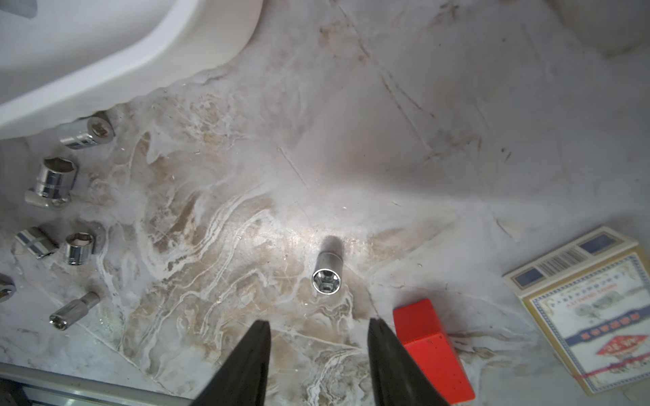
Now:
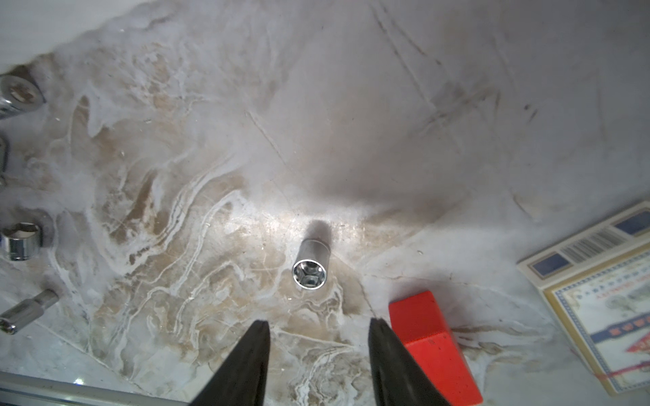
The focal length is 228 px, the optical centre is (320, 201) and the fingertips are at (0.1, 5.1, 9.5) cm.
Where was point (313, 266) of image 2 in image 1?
[329, 275]
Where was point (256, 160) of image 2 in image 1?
[284, 185]
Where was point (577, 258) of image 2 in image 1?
[549, 272]
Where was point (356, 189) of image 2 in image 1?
[366, 211]
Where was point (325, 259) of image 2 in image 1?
[339, 269]
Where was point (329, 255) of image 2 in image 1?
[342, 266]
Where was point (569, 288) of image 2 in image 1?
[544, 297]
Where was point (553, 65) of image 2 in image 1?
[522, 120]
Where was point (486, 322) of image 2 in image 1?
[478, 328]
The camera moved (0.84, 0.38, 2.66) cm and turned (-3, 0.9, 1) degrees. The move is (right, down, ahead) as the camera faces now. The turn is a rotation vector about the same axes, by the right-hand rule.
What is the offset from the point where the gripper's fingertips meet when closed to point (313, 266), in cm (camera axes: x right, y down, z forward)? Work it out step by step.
Match in image 1: (329, 275)
Lens distortion: small
Corrected for the turn = (329, 275) rotated by (3, -0.9, -1) degrees = (326, 262)
Shift in x = 326 − 313 = 13 px
Pixels from centre = 326 − 320 = 6 px
Depth = (focal length × move right − pixels from centre × move ahead) ÷ shift = (228 × 0.84 − 6 × 2.66) ÷ 13 = (191.52 − 15.96) ÷ 13 = 175.56 ÷ 13 = 13.5 cm
Right of the camera ≈ -0.4 cm
Down from the camera ≈ 3.6 cm
From the fingertips = (right, down, depth) − fingertips = (-0.4, 3.6, 13.5) − (0.1, 5.1, 9.5) = (-0.5, -1.5, 4.0) cm
Between the fingers? no
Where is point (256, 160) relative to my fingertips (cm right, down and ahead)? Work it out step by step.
Match in image 1: (284, 185)
Lens distortion: small
Corrected for the turn = (284, 185) rotated by (3, -0.9, -1) degrees = (280, 174)
Shift in x = 280 − 256 = 24 px
Pixels from centre = 280 − 320 = -40 px
Depth = (focal length × move right − pixels from centre × move ahead) ÷ shift = (228 × 0.84 − (-40) × 2.66) ÷ 24 = (191.52 − (-106.4)) ÷ 24 = 297.92 ÷ 24 = 12.4 cm
Right of the camera = (x − centre x) × depth ÷ focal length = (256 − 320) × 12.4 ÷ 228 = -3.5 cm
Down from the camera = (y − centre y) × depth ÷ focal length = (160 − 201) × 12.4 ÷ 228 = -2.2 cm
From the fingertips = (right, down, depth) − fingertips = (-3.5, -2.2, 12.4) − (0.1, 5.1, 9.5) = (-3.6, -7.3, 2.9) cm
Between the fingers? no
